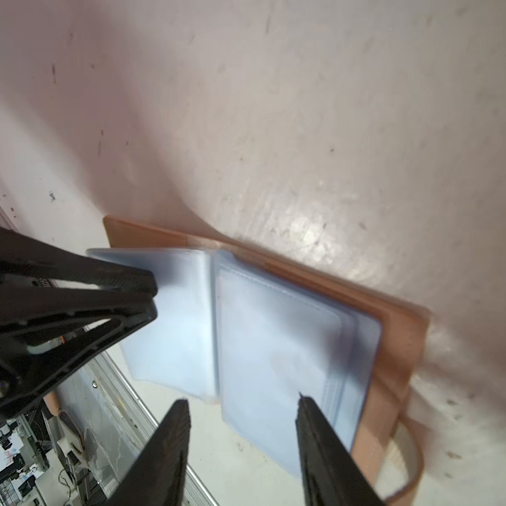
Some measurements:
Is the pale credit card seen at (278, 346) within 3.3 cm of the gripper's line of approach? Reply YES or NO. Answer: YES
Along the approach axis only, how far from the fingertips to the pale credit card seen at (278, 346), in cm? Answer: 3.3 cm
